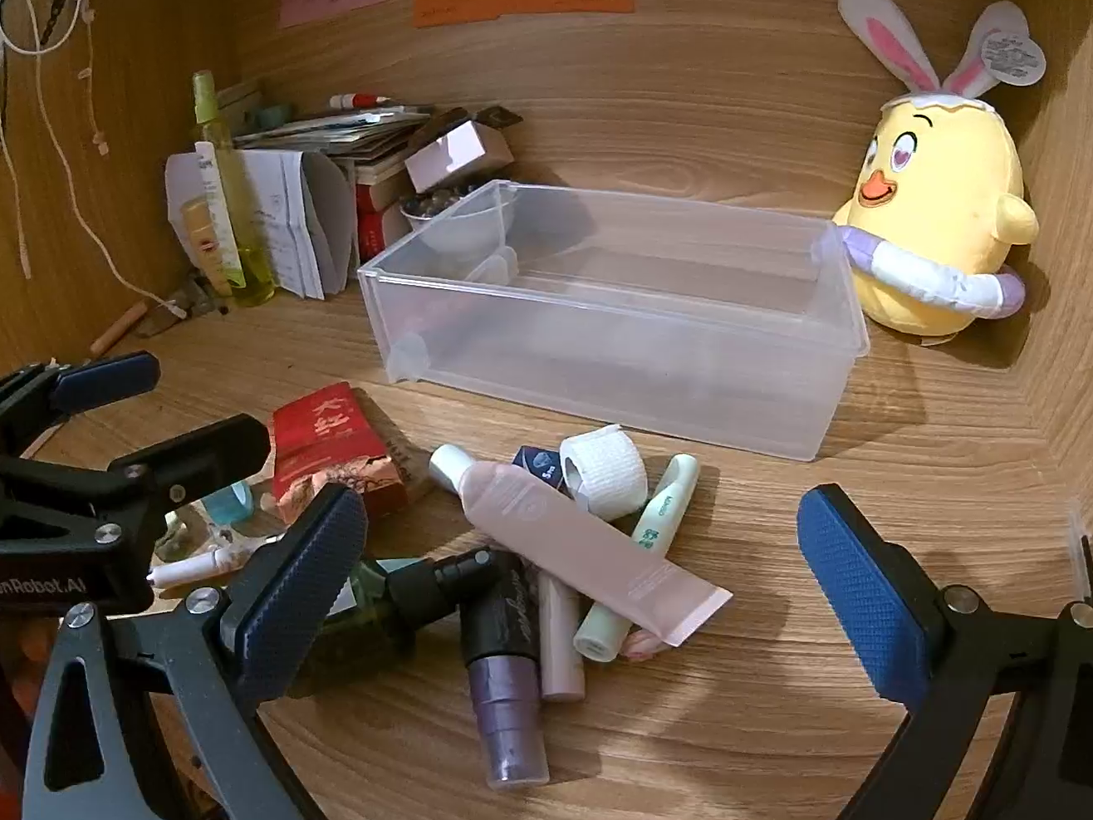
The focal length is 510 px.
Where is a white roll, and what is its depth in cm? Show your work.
Pixel: (605, 475)
Edge pixels: (591, 432), (618, 518)
Apparent span = √((618 - 591)² + (518 - 432)²) = 90 px
Physical span ≈ 3.7 cm
Depth = focal length × physical span / apparent span = 510 × 3.7 / 90 = 21.0 cm
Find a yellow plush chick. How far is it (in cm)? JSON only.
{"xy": [942, 175], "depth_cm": 24.6}
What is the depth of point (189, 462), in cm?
10.5
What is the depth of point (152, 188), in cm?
37.5
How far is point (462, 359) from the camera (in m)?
0.278
